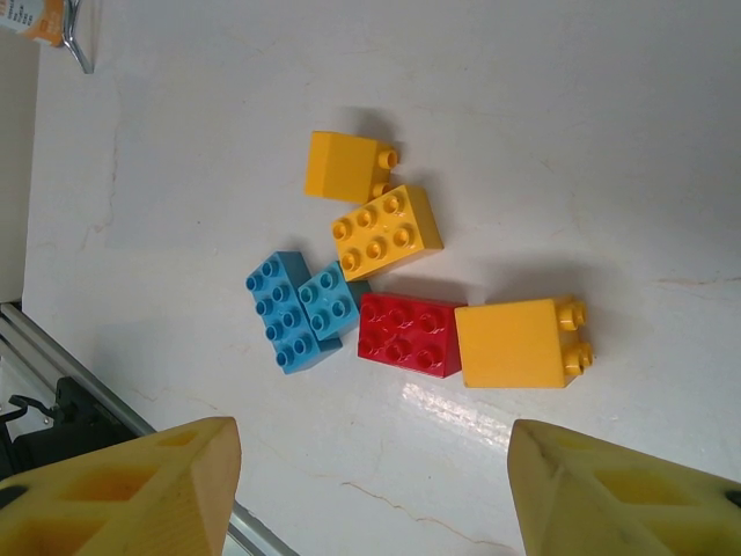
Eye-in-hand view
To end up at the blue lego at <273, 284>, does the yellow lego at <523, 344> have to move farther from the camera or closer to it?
Farther
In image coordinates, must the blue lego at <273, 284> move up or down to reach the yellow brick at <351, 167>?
Up
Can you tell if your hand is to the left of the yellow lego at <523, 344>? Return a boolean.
True
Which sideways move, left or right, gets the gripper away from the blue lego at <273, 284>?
Right
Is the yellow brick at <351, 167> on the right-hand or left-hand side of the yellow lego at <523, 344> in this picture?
Left
